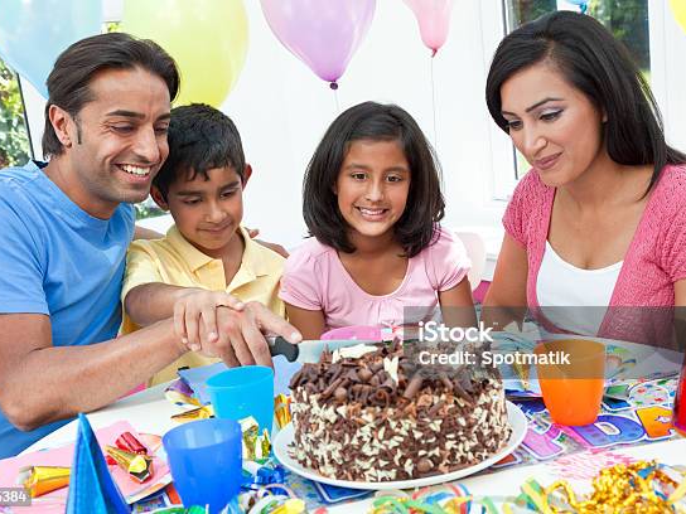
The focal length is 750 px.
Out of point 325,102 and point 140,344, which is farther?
point 325,102

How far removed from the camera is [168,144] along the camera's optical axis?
1780mm

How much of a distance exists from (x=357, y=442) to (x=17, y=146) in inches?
117

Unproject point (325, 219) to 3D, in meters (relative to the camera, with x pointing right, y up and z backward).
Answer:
(-0.04, 0.09, -1.91)

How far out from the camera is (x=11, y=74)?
329cm

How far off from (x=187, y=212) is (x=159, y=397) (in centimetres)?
57

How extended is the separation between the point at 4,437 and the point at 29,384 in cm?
25

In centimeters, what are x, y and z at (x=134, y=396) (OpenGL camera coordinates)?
(-38, -26, -137)

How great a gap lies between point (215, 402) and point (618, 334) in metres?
0.89

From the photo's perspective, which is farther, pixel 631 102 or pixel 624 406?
pixel 631 102

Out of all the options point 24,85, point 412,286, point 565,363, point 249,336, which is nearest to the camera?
point 565,363

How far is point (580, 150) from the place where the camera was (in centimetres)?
155

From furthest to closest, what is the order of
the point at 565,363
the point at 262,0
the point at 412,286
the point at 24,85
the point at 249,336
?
the point at 24,85 → the point at 262,0 → the point at 412,286 → the point at 249,336 → the point at 565,363

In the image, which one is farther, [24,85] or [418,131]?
[24,85]

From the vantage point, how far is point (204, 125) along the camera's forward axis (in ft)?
6.02

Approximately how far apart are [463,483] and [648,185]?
93 centimetres

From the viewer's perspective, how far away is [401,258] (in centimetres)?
189

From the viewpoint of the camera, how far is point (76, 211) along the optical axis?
1562mm

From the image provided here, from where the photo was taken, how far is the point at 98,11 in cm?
239

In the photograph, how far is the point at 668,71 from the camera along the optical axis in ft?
8.76

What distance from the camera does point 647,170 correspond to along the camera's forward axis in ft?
5.22

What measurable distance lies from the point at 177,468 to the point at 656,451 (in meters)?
0.59

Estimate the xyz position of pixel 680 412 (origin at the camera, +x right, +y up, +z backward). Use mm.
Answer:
(432, -200, -964)
